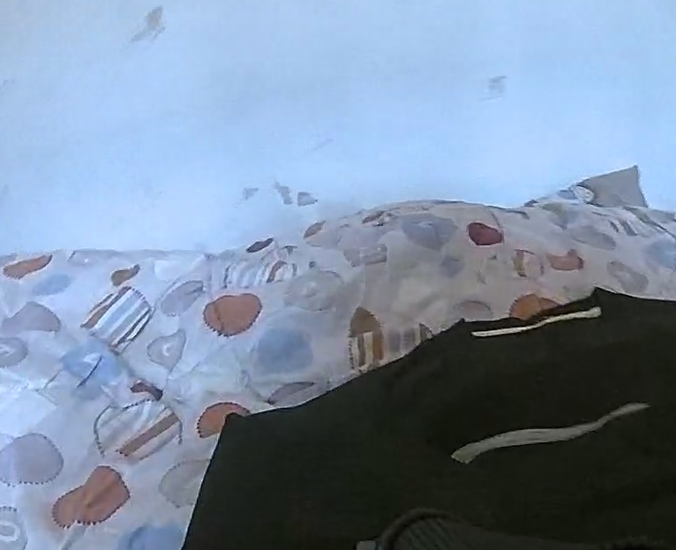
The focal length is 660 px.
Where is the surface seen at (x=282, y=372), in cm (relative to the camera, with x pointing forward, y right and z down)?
(61.5, -5.2, 9.1)

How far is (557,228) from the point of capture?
2.629ft

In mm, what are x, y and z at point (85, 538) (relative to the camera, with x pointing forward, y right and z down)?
(405, -178, 172)

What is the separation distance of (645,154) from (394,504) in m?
1.447

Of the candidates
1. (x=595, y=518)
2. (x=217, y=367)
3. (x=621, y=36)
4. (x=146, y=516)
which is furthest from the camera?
(x=621, y=36)

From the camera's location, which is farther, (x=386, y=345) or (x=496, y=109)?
(x=496, y=109)

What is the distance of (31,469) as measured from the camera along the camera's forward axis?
1.511 ft

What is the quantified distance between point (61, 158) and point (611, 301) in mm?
1396

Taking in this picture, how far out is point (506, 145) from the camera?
1.539 metres

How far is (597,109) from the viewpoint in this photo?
151.5 centimetres

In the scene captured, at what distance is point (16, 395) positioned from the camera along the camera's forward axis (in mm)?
528

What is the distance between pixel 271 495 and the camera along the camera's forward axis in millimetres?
416

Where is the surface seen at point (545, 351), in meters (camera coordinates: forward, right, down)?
(0.538, 0.176, 0.062)

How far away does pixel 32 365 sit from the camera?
571 millimetres

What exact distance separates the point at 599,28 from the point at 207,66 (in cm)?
94.9

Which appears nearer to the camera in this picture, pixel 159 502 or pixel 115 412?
pixel 159 502

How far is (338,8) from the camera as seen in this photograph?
149.2 centimetres

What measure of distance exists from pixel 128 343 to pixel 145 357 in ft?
0.101

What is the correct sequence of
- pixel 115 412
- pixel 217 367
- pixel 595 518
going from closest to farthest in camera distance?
pixel 595 518
pixel 115 412
pixel 217 367

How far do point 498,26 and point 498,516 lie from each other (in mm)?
1391

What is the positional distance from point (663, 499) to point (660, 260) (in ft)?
1.511

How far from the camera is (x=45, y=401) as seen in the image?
533 mm

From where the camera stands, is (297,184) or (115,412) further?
(297,184)
